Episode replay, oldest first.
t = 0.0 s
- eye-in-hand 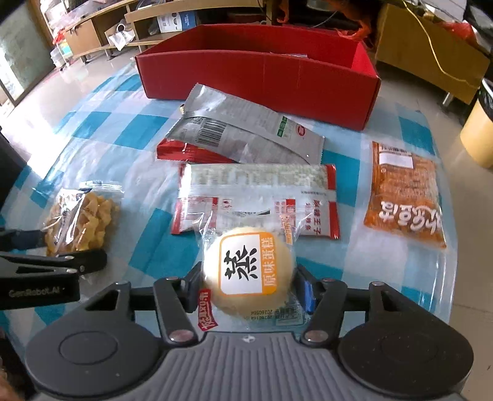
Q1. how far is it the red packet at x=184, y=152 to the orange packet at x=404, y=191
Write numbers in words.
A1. Twenty centimetres.

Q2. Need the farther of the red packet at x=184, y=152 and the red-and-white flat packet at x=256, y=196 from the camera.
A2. The red packet.

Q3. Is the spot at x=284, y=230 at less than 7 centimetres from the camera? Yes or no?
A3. No.

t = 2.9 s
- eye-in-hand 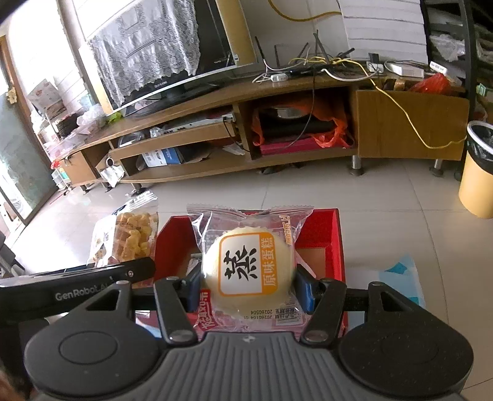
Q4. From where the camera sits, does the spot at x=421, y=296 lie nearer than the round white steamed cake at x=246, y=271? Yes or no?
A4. No.

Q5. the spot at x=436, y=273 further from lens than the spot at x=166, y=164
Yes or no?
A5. No.

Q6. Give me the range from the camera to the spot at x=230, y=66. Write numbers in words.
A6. Seventy-eight centimetres.

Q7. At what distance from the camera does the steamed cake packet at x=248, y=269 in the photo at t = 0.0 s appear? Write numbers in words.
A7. Eleven centimetres.

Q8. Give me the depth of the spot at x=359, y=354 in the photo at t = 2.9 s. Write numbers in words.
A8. Five centimetres.

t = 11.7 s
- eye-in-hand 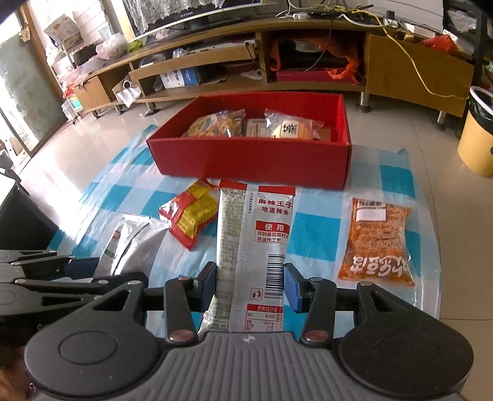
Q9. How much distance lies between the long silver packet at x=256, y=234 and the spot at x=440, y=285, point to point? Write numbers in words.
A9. Twenty-four centimetres.

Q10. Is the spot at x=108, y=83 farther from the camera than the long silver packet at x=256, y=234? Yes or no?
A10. Yes.

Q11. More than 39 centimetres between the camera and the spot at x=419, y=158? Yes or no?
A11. Yes.

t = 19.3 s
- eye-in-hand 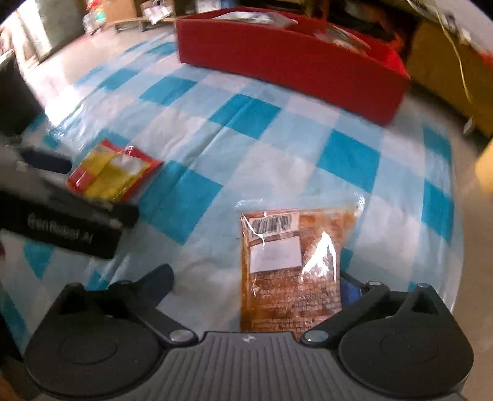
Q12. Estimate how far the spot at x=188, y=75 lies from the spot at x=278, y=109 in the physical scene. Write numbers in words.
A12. Thirteen centimetres.

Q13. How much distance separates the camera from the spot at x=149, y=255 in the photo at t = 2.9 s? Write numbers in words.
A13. Nineteen centimetres.

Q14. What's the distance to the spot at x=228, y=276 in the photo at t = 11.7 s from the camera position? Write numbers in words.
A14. Fourteen centimetres.

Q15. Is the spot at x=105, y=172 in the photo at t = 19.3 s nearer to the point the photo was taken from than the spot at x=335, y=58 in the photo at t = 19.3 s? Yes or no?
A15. Yes.

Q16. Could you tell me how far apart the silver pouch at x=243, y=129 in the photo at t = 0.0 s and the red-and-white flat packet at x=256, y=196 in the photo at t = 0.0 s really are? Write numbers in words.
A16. Six centimetres.

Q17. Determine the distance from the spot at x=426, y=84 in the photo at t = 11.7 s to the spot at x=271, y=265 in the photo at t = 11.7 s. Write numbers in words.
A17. Eighty-six centimetres.

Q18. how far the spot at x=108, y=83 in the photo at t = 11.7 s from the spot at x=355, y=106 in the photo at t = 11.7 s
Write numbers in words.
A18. One hundred forty-six centimetres.

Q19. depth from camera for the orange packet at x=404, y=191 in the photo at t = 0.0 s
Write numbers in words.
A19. Sixteen centimetres.

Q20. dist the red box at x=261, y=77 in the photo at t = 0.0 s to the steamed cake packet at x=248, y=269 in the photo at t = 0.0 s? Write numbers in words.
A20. Nineteen centimetres.

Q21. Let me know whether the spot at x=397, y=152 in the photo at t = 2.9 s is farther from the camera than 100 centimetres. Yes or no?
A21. No.

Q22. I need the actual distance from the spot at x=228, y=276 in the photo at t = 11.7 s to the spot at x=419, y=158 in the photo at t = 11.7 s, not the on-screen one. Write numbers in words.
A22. Eighty-one centimetres.

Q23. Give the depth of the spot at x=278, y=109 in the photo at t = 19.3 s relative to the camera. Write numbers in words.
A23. Twenty-two centimetres.

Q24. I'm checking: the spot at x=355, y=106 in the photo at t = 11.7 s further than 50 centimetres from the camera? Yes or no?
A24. Yes.

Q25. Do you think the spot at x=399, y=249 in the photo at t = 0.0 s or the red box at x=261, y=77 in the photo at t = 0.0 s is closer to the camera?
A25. The spot at x=399, y=249 in the photo at t = 0.0 s.

